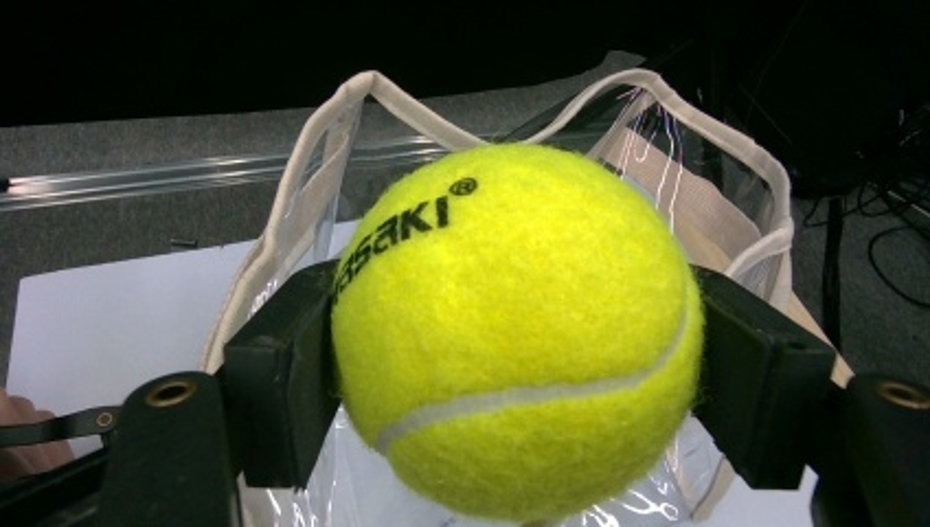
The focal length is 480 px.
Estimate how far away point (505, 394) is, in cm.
6.3
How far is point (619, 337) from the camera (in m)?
0.06
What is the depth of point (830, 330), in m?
1.17
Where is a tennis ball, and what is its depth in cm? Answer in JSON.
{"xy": [518, 315], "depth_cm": 6.3}
